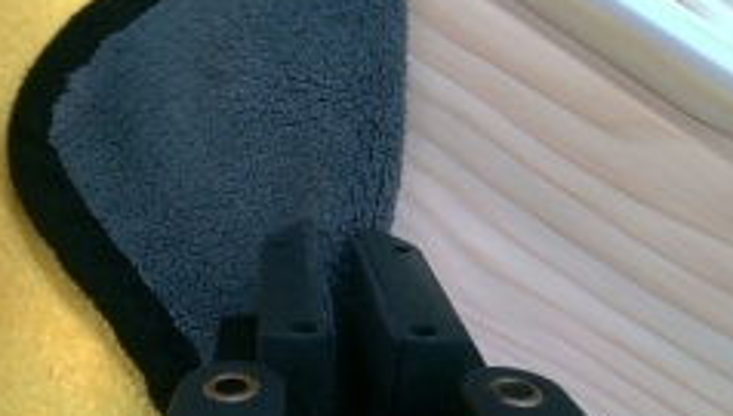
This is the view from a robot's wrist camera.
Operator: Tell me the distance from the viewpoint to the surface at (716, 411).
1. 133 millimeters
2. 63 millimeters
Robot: 1
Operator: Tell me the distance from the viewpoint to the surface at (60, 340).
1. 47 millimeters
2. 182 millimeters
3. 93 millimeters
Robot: 3
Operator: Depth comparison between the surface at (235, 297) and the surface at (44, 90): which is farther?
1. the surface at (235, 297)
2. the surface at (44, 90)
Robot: 2
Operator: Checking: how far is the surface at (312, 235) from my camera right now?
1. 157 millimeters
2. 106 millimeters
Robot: 2
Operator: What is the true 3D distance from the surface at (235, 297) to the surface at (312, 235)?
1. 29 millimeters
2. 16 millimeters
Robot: 2
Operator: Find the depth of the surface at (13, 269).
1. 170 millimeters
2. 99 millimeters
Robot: 2
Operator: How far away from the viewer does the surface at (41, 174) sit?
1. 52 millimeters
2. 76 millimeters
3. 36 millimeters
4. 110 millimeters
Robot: 4
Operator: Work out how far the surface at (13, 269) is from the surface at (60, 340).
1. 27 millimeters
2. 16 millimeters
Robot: 2
